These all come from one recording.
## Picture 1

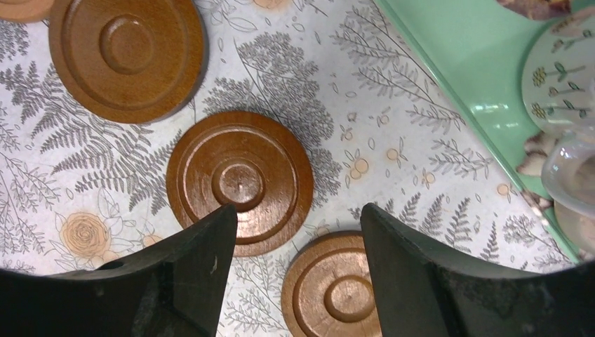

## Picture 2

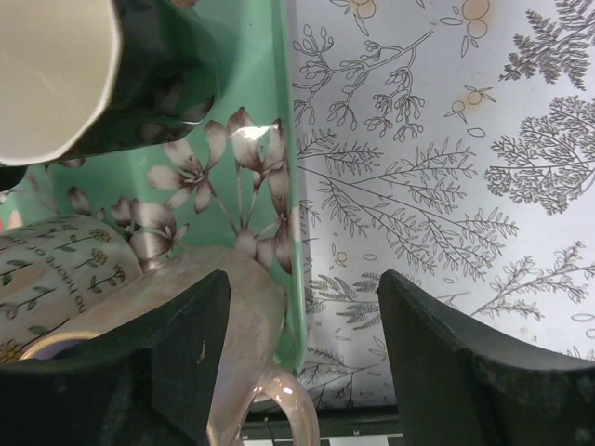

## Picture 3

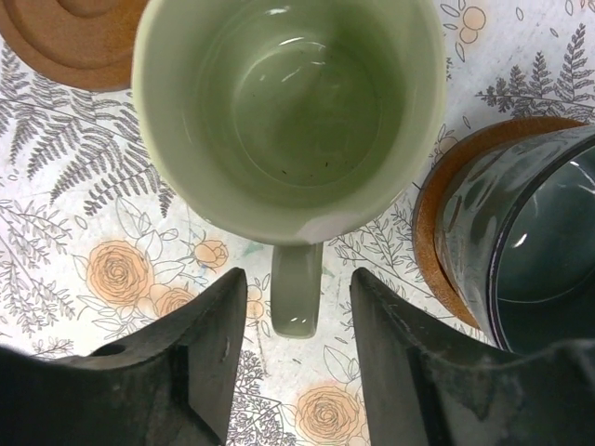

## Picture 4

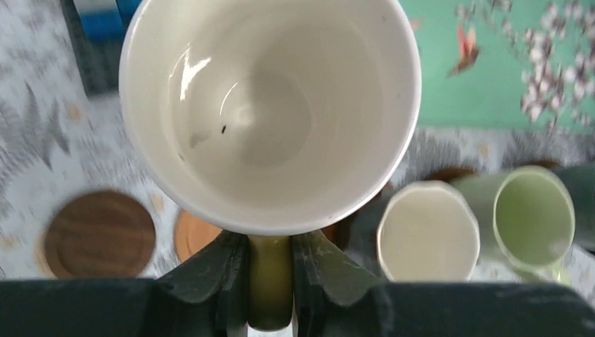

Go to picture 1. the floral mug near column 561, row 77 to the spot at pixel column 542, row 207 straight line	4.0 inches.
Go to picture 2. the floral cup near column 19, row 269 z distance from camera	7.2 inches.
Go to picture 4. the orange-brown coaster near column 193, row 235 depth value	12.9 inches.
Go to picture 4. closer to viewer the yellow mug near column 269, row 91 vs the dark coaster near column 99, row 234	The yellow mug.
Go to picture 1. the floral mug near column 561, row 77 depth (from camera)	6.7 inches.
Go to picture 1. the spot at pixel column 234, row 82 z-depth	8.7 inches.
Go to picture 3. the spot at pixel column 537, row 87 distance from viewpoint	7.5 inches.
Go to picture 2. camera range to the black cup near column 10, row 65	5.1 inches.
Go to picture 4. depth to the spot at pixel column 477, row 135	17.1 inches.
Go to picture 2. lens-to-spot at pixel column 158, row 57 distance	5.5 inches.
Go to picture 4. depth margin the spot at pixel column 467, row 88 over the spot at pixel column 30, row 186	5.1 inches.
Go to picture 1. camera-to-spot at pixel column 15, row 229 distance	9.7 inches.
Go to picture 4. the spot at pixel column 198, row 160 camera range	4.8 inches.
